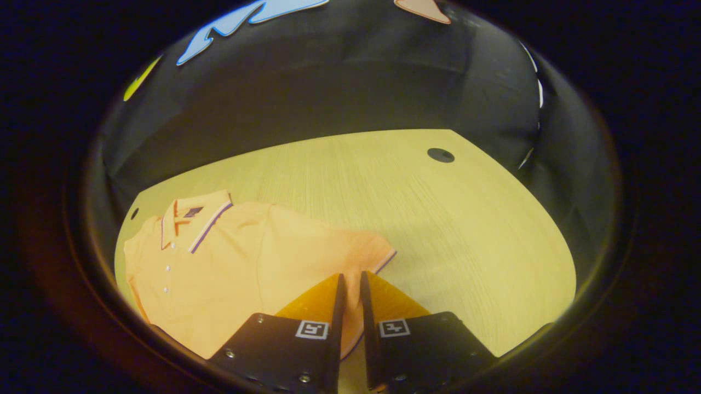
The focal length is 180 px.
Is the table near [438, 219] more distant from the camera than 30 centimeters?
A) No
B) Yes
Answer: A
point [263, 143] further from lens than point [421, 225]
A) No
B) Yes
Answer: B
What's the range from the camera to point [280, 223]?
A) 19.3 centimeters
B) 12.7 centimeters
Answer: A
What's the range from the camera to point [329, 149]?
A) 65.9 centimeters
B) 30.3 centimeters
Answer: B
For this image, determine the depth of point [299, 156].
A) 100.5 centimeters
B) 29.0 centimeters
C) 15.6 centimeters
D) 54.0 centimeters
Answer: B
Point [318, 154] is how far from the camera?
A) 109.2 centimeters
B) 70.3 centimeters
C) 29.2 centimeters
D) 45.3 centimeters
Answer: C
